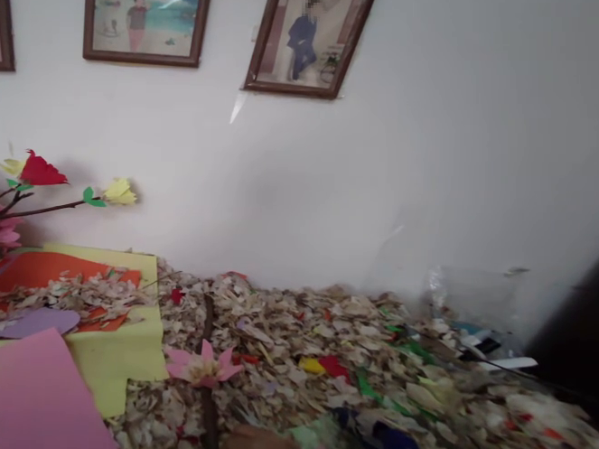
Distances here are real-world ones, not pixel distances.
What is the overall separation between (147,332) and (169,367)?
0.067m

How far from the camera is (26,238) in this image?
447 mm

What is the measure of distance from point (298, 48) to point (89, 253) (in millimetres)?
621

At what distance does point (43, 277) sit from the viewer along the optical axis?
1.386ft

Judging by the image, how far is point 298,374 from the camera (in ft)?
1.540

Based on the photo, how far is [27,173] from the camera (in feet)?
1.046

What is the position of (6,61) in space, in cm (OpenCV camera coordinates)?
(-47.5, -37.7, 32.5)

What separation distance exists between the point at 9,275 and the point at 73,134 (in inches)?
15.62

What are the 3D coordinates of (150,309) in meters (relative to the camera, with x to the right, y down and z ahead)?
(-0.247, 0.202, 0.457)

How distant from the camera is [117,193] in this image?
1.430 ft

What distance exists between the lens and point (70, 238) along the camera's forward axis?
0.485 meters

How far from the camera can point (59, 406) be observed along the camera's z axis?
25.6cm

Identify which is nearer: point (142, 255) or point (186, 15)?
point (186, 15)

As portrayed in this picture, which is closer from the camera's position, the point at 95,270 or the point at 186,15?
the point at 186,15

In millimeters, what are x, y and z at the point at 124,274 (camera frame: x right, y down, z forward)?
(-334, 140, 505)

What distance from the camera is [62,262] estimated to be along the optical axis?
0.466 meters

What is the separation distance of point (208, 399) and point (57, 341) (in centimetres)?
21.7

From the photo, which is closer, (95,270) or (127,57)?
(127,57)

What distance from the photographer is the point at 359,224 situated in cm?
65.2

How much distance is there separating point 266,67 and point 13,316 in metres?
0.667

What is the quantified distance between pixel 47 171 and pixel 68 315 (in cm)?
30.4
